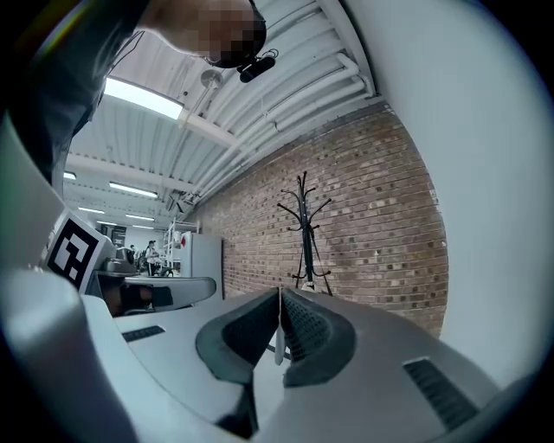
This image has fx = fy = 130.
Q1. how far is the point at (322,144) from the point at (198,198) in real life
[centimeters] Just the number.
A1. 281.4

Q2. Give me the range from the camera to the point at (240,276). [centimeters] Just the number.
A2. 170.9

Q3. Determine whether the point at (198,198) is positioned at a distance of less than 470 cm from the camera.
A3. Yes.

